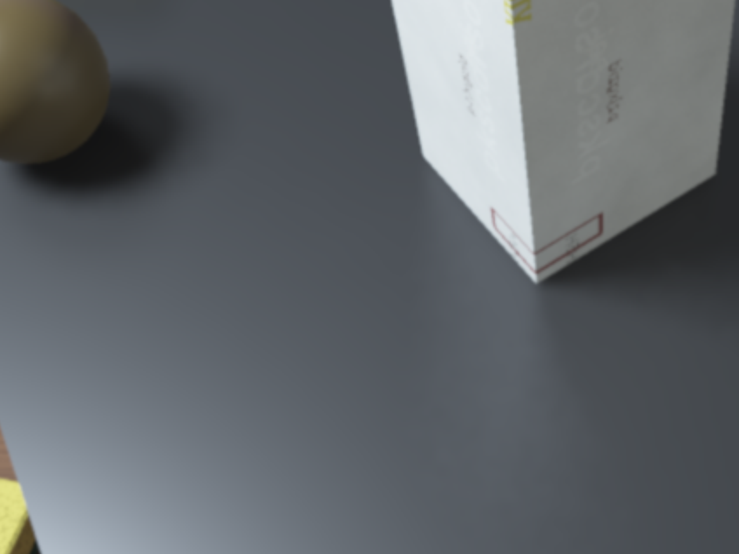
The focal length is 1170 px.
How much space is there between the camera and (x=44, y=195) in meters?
0.41

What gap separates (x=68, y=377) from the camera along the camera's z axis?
36.7cm

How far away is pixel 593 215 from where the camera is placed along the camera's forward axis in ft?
1.14

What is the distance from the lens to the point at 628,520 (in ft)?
1.01

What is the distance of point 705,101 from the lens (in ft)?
1.10

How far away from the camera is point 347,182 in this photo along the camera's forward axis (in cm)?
39.3

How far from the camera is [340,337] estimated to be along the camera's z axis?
35.8 centimetres

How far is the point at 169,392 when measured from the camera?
0.36 m
